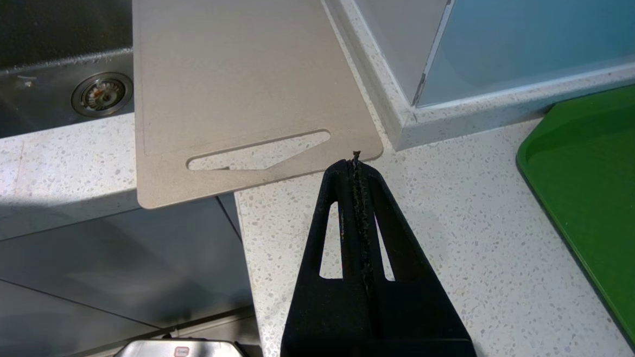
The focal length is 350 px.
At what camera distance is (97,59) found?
0.75 meters

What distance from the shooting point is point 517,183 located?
33.9 cm

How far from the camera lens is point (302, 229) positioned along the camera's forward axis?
0.32 metres

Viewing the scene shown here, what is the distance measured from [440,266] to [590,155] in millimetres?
206

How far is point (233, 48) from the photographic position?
0.43 meters

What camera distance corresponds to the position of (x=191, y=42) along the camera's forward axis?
435mm

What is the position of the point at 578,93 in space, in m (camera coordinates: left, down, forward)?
(-0.263, -0.086, 0.351)

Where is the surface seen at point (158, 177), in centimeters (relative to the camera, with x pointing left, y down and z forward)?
(15.8, -0.1, 34.8)

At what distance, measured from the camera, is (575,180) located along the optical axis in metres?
0.34

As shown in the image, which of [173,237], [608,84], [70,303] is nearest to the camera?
[608,84]

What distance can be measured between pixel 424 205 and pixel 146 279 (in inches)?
18.48

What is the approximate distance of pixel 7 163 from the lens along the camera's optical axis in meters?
0.36

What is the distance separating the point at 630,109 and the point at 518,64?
15.5cm

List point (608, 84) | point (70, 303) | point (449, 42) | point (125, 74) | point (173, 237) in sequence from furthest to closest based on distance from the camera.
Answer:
point (125, 74), point (70, 303), point (173, 237), point (608, 84), point (449, 42)

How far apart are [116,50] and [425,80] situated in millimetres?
720

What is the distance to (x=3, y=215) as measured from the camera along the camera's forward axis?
1.104 feet

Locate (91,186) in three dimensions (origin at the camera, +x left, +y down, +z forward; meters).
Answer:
(0.225, 0.008, 0.349)

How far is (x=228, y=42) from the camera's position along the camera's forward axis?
1.424 feet

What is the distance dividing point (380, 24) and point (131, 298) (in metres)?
0.61

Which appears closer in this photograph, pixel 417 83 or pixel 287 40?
pixel 417 83

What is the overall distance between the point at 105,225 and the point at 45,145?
0.343 feet

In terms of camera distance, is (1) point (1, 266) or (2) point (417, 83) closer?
(2) point (417, 83)

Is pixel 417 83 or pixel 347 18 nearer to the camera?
pixel 417 83
